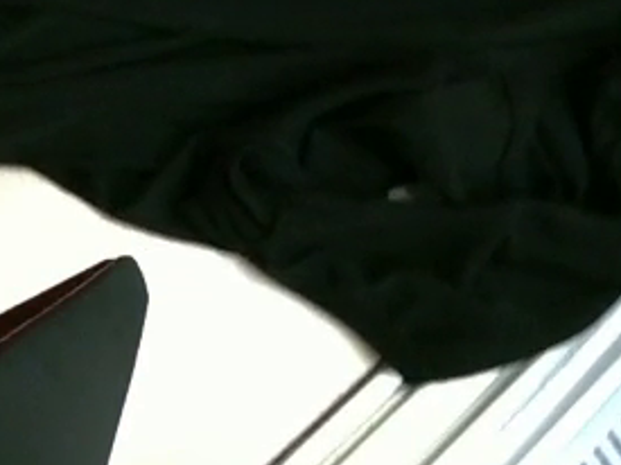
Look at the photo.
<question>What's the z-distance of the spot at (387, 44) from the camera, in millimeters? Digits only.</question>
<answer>393</answer>
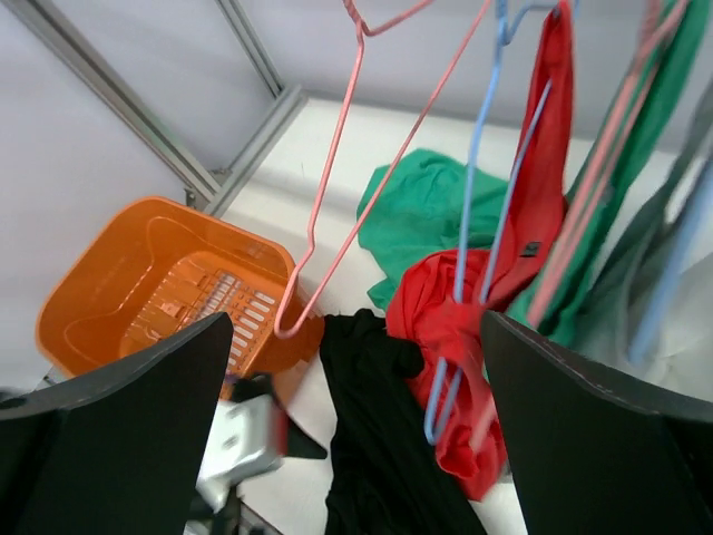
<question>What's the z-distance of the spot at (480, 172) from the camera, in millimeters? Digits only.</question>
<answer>681</answer>
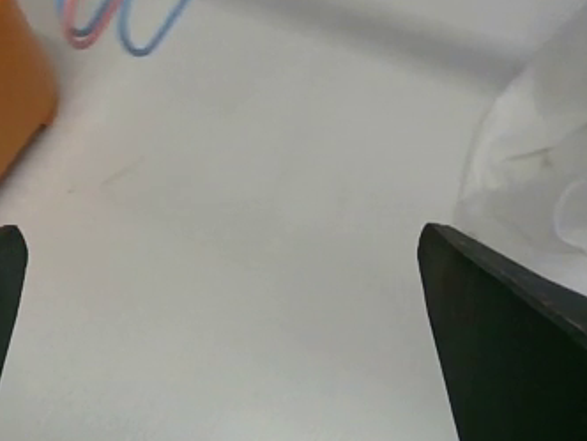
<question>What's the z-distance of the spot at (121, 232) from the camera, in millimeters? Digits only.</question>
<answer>581</answer>
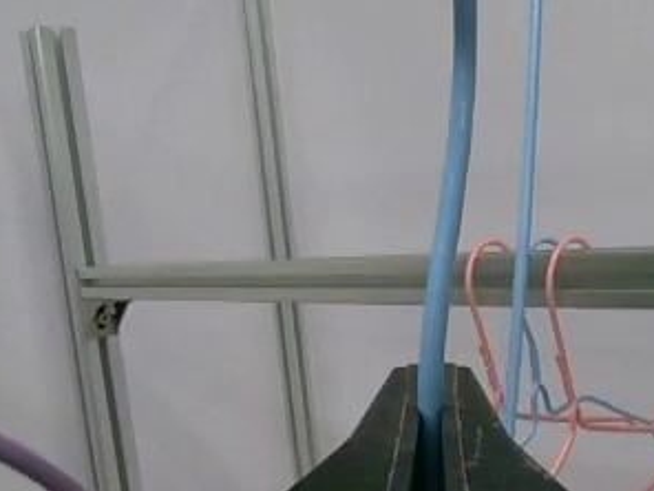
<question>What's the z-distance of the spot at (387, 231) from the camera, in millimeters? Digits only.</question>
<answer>1017</answer>
